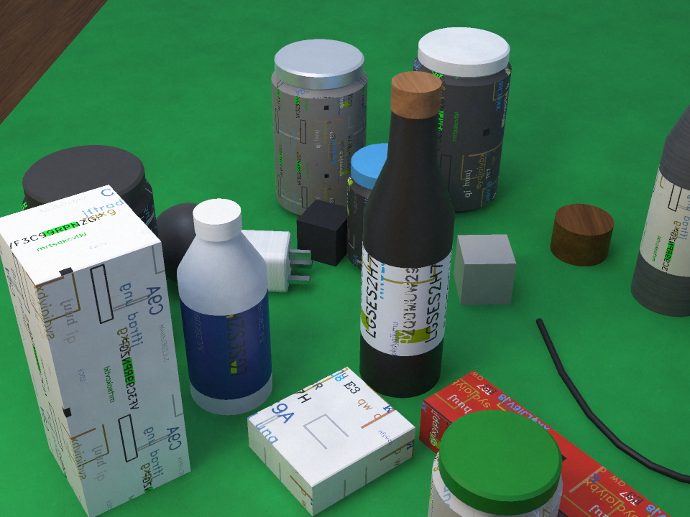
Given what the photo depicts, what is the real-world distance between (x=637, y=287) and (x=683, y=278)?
44 mm

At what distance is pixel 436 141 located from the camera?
0.573 m

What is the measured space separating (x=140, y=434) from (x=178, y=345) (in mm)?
150

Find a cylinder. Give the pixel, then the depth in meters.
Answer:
(581,235), 0.781 meters

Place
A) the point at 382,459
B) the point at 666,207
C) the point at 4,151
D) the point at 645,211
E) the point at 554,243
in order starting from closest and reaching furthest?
the point at 382,459 → the point at 666,207 → the point at 554,243 → the point at 645,211 → the point at 4,151

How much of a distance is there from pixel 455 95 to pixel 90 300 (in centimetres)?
40.5

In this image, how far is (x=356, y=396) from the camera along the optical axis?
627 millimetres

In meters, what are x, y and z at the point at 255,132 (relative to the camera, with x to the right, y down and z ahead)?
(-0.095, -0.134, 0.989)

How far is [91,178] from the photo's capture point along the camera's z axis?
618 mm

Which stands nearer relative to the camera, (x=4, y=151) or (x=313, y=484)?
(x=313, y=484)

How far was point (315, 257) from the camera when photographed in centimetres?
79.9

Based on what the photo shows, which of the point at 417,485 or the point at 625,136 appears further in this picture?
the point at 625,136

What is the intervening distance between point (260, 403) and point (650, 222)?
33.0 centimetres

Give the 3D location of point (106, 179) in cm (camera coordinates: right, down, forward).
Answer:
(-15.8, -5.2, 61.7)

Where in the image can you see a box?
(98, 344)

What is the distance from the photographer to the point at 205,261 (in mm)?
589

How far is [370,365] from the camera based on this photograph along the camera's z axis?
0.662 m

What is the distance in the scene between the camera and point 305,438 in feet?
1.953

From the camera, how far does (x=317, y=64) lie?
0.785 m
